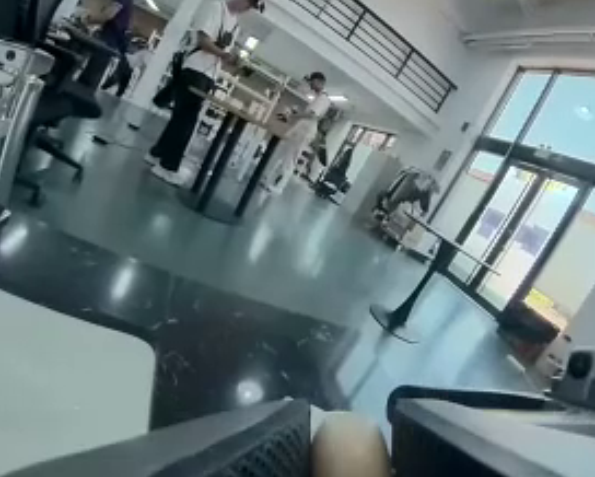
real distance the surface at (64, 364) to the surface at (263, 399): 6.5 in
real distance the surface at (523, 401) to the surface at (517, 123): 240.9 in
real distance the surface at (438, 366) to the surface at (62, 309): 89.4 in
